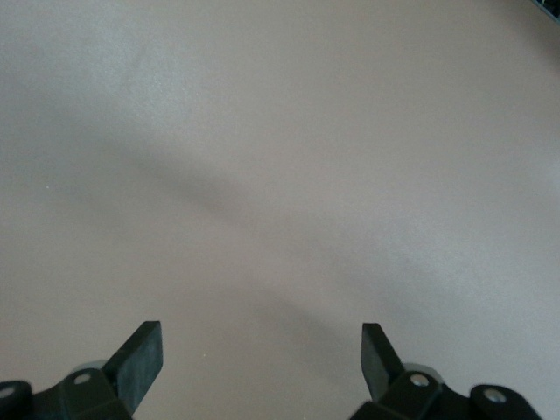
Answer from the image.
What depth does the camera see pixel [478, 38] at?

Approximately 28.9 cm.

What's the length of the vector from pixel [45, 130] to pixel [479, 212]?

Approximately 38.8 cm.

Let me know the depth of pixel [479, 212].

Approximately 31.0 cm.

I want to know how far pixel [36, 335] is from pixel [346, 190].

Approximately 31.1 cm.

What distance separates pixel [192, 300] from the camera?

Approximately 30.9 cm.

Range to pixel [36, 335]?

Approximately 30.7 cm.

